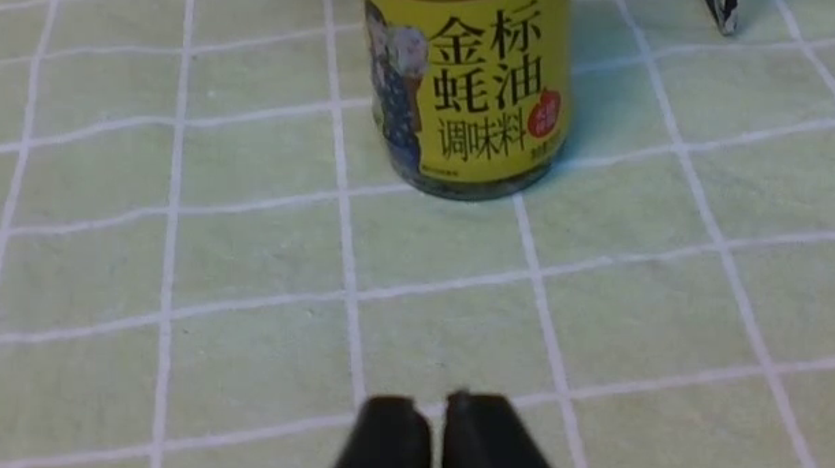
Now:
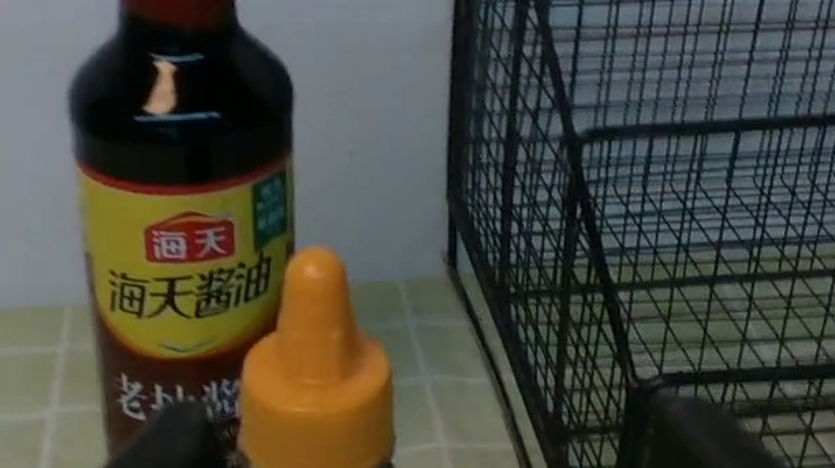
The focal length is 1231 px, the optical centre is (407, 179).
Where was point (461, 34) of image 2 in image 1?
out of view
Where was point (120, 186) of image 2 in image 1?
out of view
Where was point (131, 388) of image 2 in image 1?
out of view
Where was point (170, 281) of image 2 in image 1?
out of view
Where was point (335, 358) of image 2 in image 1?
out of view
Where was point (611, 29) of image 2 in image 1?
out of view
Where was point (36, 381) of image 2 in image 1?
out of view
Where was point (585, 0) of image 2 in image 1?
out of view
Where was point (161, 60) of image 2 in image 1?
out of view
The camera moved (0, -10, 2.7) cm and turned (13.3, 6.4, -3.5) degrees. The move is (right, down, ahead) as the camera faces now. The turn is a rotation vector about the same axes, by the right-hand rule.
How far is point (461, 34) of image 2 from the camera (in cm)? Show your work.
In image 1: out of view, so can't triangulate
Estimated depth ≈ 49.5 cm
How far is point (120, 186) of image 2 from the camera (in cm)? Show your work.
In image 1: out of view, so can't triangulate
Estimated depth ≈ 32.4 cm
